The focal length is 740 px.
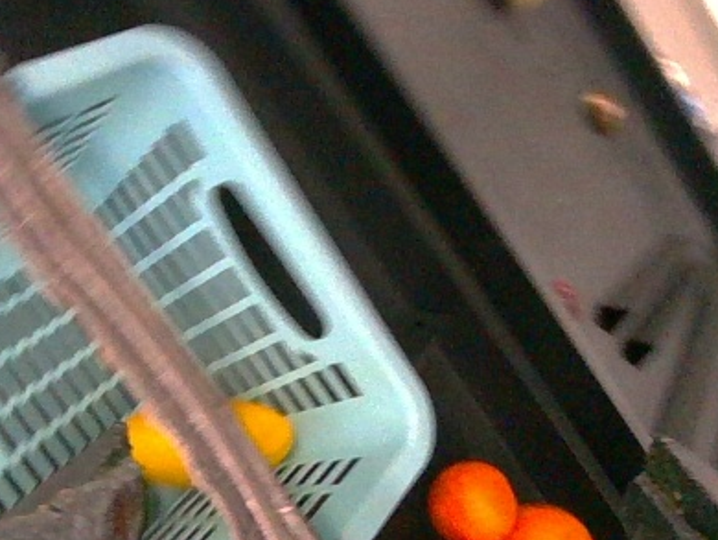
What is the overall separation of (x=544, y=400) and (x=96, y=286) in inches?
23.76

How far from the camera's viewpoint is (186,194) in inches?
17.20

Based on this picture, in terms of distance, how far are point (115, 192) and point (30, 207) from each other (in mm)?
271

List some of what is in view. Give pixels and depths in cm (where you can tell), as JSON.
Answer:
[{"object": "basket", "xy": [291, 406], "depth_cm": 49.0}, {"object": "mango", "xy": [266, 432]}]

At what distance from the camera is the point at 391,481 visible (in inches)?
15.93

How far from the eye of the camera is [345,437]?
1.507 feet

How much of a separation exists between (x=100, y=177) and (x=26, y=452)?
177mm

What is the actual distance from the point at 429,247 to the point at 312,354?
284mm

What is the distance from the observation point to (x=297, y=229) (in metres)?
0.41

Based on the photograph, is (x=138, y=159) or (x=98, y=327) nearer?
(x=98, y=327)

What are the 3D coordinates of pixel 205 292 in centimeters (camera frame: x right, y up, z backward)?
(-10.0, -1.4, -47.4)

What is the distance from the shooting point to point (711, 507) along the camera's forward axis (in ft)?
0.28

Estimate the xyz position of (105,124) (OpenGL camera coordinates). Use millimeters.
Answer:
(-140, 81, -405)

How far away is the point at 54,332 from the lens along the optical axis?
0.49 m

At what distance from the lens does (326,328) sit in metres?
0.44

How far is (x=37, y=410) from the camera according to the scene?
0.46 meters

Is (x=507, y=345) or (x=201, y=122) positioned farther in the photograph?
(x=507, y=345)
